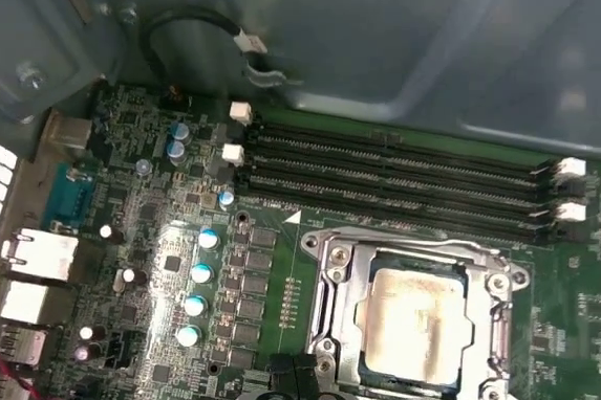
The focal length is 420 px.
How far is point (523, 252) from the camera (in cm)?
18.7
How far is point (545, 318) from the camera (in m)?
0.181
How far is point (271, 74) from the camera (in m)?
0.179
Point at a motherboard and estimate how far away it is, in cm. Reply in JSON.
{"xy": [198, 228], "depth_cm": 18.8}
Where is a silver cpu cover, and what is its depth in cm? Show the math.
Pixel: (412, 312)
Opposite edges: (313, 314), (509, 338)
Size in pixels = √((509 − 313)² + (338 − 314)²) = 197 px
True size ≈ 8.3 cm
Depth = focal length × true size ÷ size in pixels = 420 × 8.3 ÷ 197 = 17.7 cm
